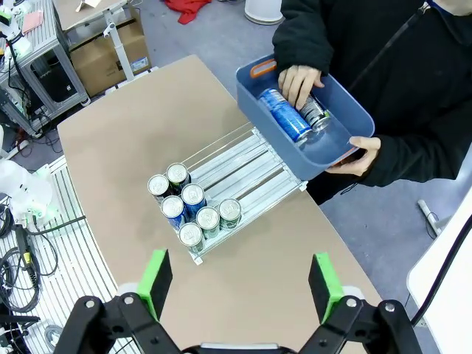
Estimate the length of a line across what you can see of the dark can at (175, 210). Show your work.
Physical span ≈ 4.6 cm
Edges: (166, 217), (183, 205)
Apparent span = √((183 - 166)² + (217 - 205)²) = 21 px
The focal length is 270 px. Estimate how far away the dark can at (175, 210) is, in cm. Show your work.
Distance = focal length · physical span / apparent span = 270 · 4.6 / 21 = 59.1 cm
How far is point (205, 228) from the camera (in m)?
0.565
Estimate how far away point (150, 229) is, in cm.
69.5
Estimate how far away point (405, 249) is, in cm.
163.9
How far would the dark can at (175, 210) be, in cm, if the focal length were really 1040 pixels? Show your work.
Distance = focal length · physical span / apparent span = 1040 · 4.6 / 21 = 227.8 cm
